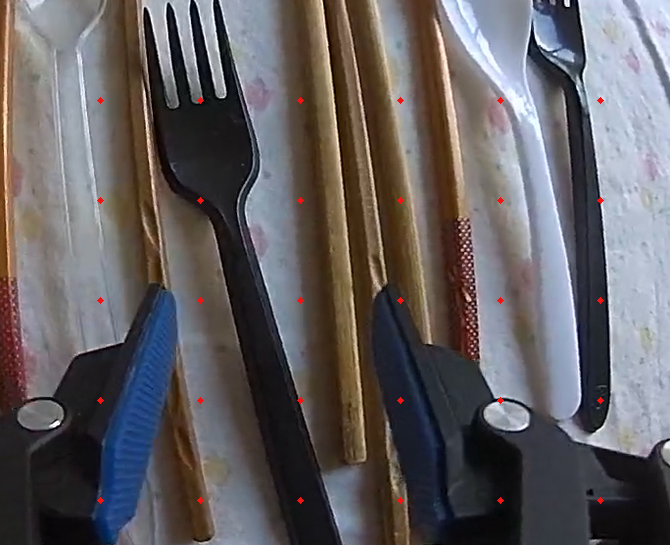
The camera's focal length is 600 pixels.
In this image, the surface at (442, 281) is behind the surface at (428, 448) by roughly 8.7 cm.
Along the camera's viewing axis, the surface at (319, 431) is 15.9 cm out.
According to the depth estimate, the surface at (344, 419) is 15.8 cm from the camera.
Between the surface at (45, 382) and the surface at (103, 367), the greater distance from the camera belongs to the surface at (45, 382).
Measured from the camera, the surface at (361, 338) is 16.2 cm away.
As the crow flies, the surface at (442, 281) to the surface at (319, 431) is 5.4 cm.
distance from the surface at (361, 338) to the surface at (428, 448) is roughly 7.8 cm
